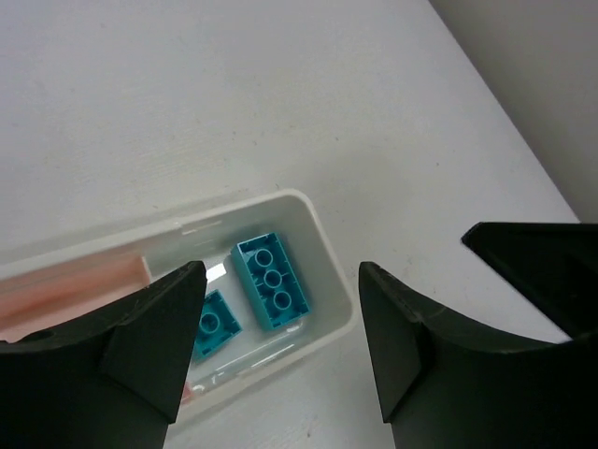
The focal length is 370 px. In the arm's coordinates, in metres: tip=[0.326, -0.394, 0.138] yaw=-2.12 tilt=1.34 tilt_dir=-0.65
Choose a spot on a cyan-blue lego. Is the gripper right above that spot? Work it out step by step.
Cyan-blue lego: at (260, 261)
Spot straight below the gripper: (233, 316)
Error right in the picture: about 0.017 m
Error up in the picture: about 0.042 m
Picture right, in the arm's axes = (cos(yaw), sin(yaw)) = (cos(-2.12), sin(-2.12)) = (-0.522, -0.853)
Picture up, in the arm's axes = (-sin(yaw), cos(yaw)) = (0.853, -0.522)
Move = error right * picture right + error up * picture up = 0.017 * (-0.522, -0.853) + 0.042 * (0.853, -0.522) = (0.027, -0.036) m
New position = tip + move = (0.326, -0.394) + (0.027, -0.036) = (0.353, -0.430) m
Distance to move = sqrt(0.027^2 + (-0.036)^2) = 0.045 m
Lined up (within 0.02 m)? 0.045 >= 0.02, so no
